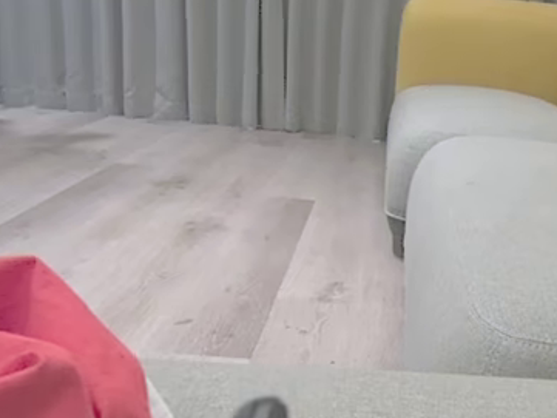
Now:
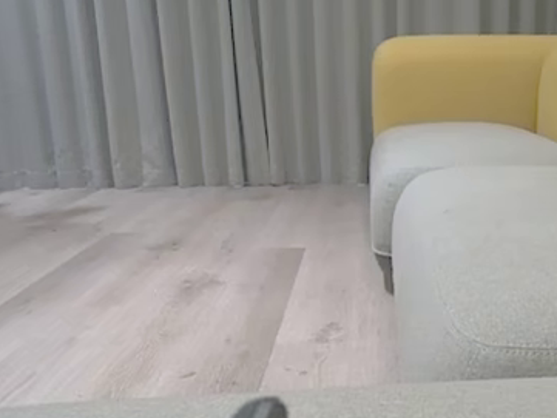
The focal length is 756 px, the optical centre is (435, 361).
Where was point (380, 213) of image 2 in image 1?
[396, 175]
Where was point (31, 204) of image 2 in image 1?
[37, 124]
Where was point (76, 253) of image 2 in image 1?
[79, 180]
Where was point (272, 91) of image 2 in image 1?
[295, 34]
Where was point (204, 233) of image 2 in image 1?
[212, 174]
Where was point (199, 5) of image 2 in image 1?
out of view
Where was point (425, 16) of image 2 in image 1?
out of view
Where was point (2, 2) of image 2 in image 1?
out of view
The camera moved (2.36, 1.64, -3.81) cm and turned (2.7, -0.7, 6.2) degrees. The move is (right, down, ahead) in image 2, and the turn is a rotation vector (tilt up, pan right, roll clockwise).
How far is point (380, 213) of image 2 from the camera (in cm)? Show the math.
Same point in image 1: (396, 175)
Lens distortion: small
With the camera's turn undone = (396, 175) rotated by (-2.7, 0.7, -6.2) degrees = (388, 217)
Disparity in x = 388 - 380 = 8 px, too small to triangulate
Depth by eye ≈ 195.2 cm
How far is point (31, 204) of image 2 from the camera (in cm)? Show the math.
Same point in image 1: (37, 124)
Lens distortion: too large to triangulate
Depth by eye ≈ 320.9 cm
